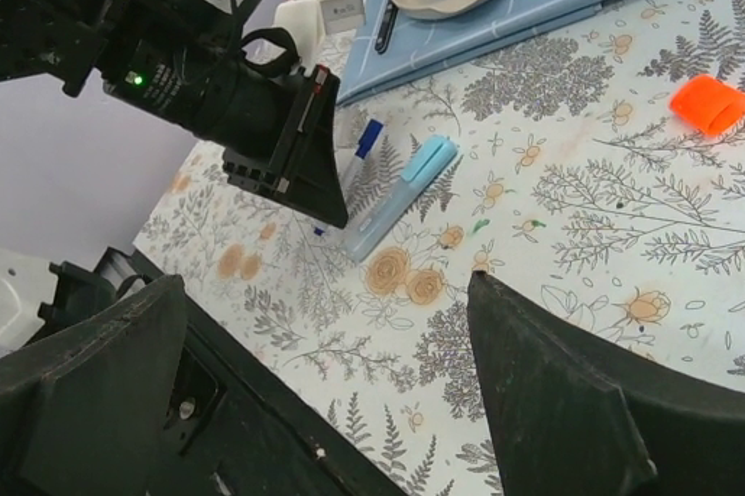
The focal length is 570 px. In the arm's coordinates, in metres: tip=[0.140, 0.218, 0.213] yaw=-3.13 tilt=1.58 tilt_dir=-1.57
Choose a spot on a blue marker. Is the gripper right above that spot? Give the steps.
Blue marker: at (439, 151)
Going straight down, the gripper lands at: (616, 466)
Offset right in the image ≈ -0.052 m
Offset up in the image ≈ 0.236 m
Image right, in the arm's axes = (cos(yaw), sin(yaw)) = (cos(-3.13), sin(-3.13)) = (-1.000, -0.012)
Image up, in the arm's axes = (-sin(yaw), cos(yaw)) = (0.012, -1.000)
Move = offset right · image right + offset up · image up = -0.052 · (-1.000, -0.012) + 0.236 · (0.012, -1.000) = (0.055, -0.235) m
Goal = tip + move = (0.140, 0.218) + (0.055, -0.235) = (0.195, -0.017) m
Length of the move = √(0.055² + (-0.235)²) = 0.241 m
Lined up (within 0.02 m)? 0.241 ≥ 0.02, so no
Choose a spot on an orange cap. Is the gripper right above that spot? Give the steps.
Orange cap: at (709, 104)
Going straight down, the gripper lands at: (616, 466)
Offset right in the image ≈ 0.109 m
Offset up in the image ≈ 0.163 m
Image right, in the arm's axes = (cos(yaw), sin(yaw)) = (cos(-3.13), sin(-3.13)) = (-1.000, -0.012)
Image up, in the arm's axes = (-sin(yaw), cos(yaw)) = (0.012, -1.000)
Move = offset right · image right + offset up · image up = 0.109 · (-1.000, -0.012) + 0.163 · (0.012, -1.000) = (-0.107, -0.164) m
Goal = tip + move = (0.140, 0.218) + (-0.107, -0.164) = (0.033, 0.054) m
Length of the move = √((-0.107)² + (-0.164)²) = 0.196 m
Lined up (within 0.02 m)? 0.196 ≥ 0.02, so no
